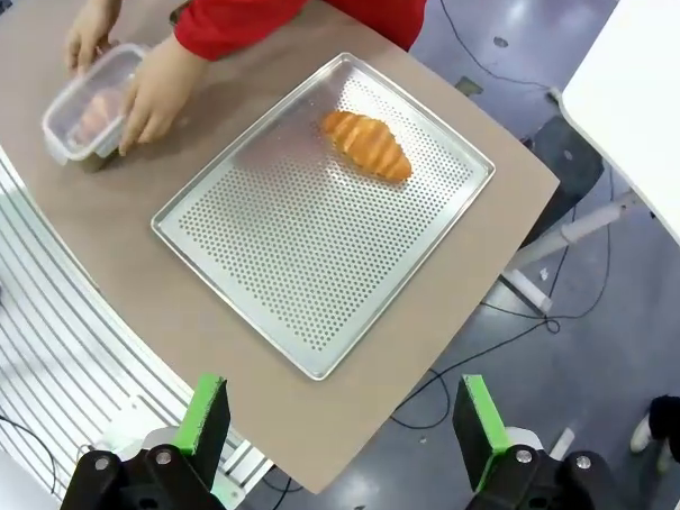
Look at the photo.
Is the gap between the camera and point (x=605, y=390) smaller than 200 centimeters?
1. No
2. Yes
2.
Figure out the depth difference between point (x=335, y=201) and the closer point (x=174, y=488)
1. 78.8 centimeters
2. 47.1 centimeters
2.
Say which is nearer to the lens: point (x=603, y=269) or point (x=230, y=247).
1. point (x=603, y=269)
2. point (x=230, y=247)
2.
